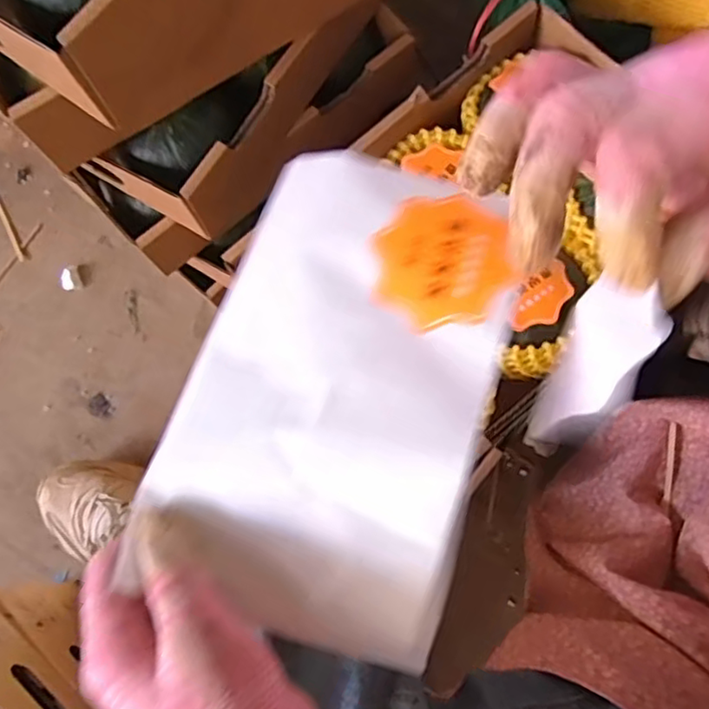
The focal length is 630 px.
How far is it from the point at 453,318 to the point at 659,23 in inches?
17.60

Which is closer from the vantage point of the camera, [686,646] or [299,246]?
[299,246]

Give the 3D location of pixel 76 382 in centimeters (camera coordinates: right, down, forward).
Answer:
(-30.6, 3.1, 70.6)

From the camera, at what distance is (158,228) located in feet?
1.71

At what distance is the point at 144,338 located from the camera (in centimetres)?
71.5

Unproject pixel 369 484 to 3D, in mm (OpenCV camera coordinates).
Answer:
(6, 53, 255)

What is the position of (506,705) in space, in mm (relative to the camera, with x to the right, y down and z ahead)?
(89, 205, 357)

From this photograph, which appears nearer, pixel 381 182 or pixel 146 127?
pixel 381 182

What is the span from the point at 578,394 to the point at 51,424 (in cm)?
64.3

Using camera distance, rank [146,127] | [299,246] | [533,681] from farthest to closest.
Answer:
[146,127] → [533,681] → [299,246]

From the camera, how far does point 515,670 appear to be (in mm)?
392

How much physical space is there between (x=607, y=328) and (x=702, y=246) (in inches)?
1.44

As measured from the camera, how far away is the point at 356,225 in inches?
10.83

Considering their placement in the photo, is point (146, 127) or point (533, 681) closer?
point (533, 681)

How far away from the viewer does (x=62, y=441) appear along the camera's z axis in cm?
68.7

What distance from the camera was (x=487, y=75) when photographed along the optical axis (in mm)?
482

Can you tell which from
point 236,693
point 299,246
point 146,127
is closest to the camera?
point 236,693

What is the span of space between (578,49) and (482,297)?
313mm

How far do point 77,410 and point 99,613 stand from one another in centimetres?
50.1

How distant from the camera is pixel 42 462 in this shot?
682mm

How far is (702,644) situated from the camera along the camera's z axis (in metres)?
0.39

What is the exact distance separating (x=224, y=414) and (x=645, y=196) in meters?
0.17

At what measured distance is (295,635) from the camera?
0.26 metres
